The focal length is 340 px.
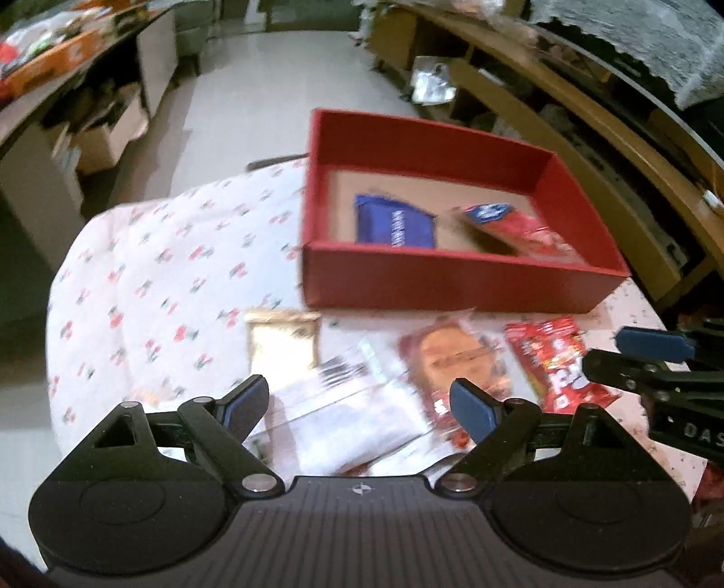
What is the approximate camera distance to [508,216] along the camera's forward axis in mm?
279

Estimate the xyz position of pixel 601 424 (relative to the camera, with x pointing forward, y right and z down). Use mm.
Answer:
(75, 69, 35)

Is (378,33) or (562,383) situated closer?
(562,383)

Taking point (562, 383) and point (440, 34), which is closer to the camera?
point (562, 383)

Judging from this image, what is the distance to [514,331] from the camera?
10.23 inches

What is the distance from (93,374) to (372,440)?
0.642 feet

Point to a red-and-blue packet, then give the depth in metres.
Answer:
[521, 229], 0.262 metres

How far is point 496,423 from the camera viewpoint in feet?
0.318

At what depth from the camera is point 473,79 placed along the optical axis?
0.625m

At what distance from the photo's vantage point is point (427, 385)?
0.206 meters

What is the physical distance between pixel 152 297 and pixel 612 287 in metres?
0.396

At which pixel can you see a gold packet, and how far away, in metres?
(283,337), 0.225 metres

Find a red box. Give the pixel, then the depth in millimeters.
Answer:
(452, 280), 226 millimeters

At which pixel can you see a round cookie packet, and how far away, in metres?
(457, 362), 0.214 metres

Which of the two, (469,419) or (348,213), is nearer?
(469,419)

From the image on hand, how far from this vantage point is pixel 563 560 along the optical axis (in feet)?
0.111

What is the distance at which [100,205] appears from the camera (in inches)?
18.77

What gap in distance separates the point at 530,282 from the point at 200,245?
0.269m

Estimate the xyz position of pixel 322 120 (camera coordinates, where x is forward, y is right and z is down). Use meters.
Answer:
(0.294, -0.038, -0.179)

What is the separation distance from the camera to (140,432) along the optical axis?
0.228ft

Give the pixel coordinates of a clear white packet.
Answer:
(344, 406)

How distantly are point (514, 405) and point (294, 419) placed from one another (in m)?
0.107

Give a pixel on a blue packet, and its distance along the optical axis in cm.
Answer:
(392,224), 28.8 cm
